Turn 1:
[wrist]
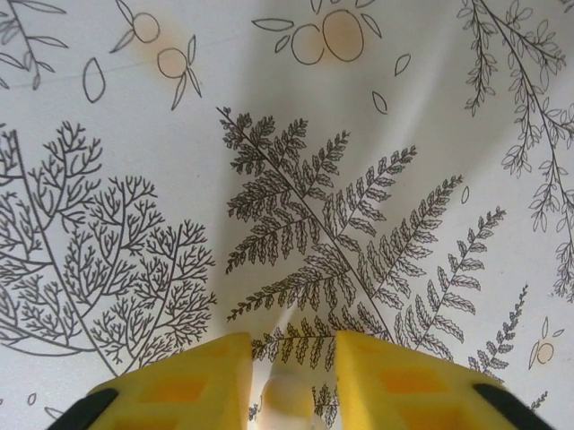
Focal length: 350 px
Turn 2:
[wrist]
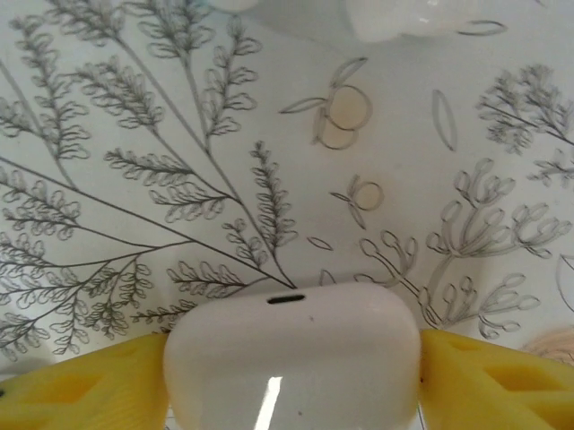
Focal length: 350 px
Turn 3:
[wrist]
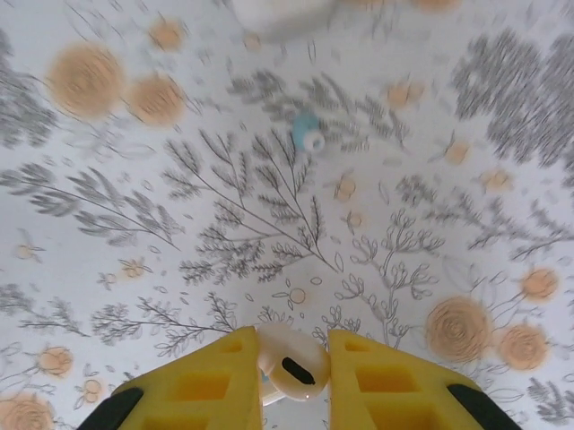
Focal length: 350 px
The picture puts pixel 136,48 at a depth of 0.199 m.
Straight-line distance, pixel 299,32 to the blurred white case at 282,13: 0.013 m.
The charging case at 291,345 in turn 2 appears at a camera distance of 0.072 m.
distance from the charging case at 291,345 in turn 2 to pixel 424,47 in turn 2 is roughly 0.066 m
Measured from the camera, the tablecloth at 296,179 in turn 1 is 0.091 m away.
